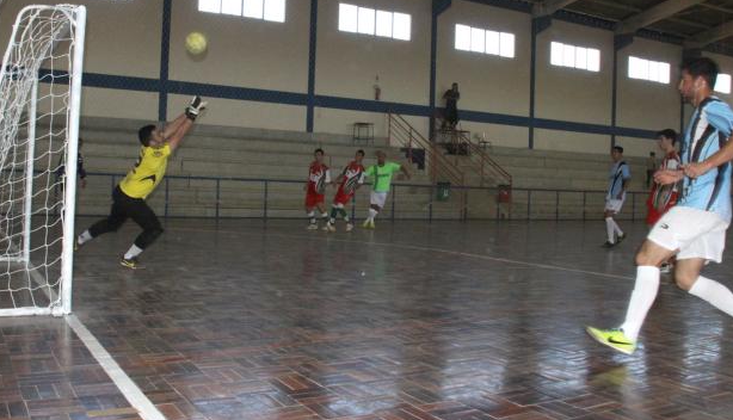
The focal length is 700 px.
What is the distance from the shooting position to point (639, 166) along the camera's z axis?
3534cm

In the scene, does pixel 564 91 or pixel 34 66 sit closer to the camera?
pixel 34 66

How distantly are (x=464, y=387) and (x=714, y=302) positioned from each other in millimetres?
2033

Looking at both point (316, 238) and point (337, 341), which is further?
point (316, 238)

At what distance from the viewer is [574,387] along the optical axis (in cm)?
409

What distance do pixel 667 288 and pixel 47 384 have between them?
23.4 feet

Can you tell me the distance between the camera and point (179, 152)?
2339cm

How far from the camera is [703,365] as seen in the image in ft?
15.4

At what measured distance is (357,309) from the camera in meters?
6.34

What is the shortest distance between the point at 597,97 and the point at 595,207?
6.40m

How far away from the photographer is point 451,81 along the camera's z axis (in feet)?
98.1

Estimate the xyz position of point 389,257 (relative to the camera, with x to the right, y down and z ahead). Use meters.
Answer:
(0.37, 0.75, 11.19)

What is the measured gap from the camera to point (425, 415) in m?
3.51

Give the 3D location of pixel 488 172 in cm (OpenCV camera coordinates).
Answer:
(513, -158, 2942)

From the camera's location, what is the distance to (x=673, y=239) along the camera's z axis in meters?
4.60

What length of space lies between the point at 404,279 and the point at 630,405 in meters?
4.81

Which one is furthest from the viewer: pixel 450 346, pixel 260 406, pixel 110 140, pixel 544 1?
pixel 544 1

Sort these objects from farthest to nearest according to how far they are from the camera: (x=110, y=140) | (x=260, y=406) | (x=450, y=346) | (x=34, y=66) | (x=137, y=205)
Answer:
1. (x=110, y=140)
2. (x=137, y=205)
3. (x=34, y=66)
4. (x=450, y=346)
5. (x=260, y=406)

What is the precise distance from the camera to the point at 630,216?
32.9 meters

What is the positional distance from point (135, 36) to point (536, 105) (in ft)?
59.0

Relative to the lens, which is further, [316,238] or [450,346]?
[316,238]

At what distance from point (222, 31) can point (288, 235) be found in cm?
1276

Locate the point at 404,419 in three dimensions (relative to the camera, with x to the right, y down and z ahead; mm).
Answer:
(184, 1029, 3444)
